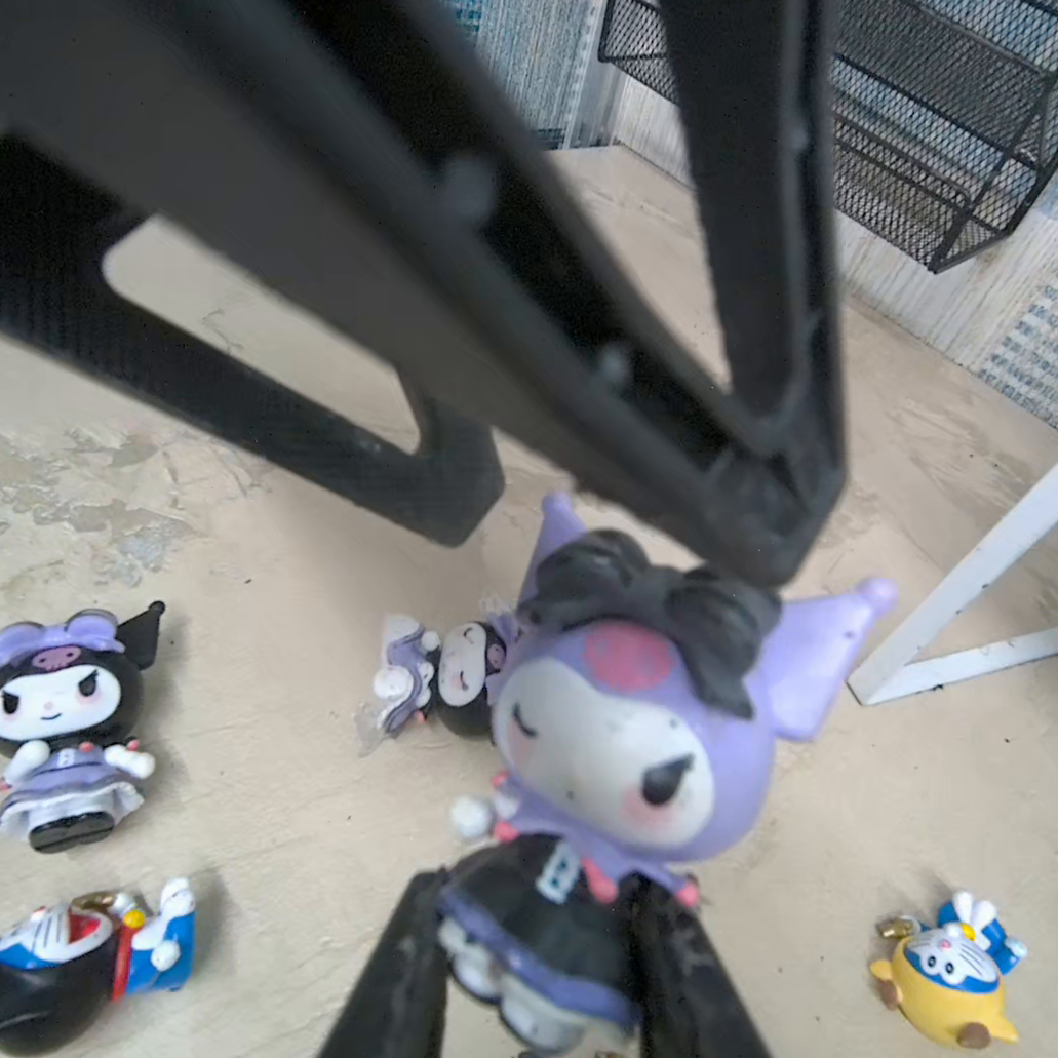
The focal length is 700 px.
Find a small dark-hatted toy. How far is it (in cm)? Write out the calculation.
Location: (57, 679)
Opposite edges: (61, 624), (102, 837)
Apparent size = √((102 − 61)² + (837 − 624)²) = 217 px
True size ≈ 5.6 cm
Distance from the camera = focal length × true size / apparent size = 700 × 5.6 / 217 = 18.1 cm
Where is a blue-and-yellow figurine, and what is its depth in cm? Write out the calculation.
Location: (947, 966)
Opposite edges: (940, 1042), (955, 894)
Apparent size = √((955 − 940)² + (1042 − 894)²) = 149 px
True size ≈ 4.3 cm
Distance from the camera = focal length × true size / apparent size = 700 × 4.3 / 149 = 20.2 cm
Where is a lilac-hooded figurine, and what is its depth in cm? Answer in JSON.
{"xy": [653, 683], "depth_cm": 8.1}
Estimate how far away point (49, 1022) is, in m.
0.149
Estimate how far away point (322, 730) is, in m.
0.228
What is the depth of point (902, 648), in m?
0.266
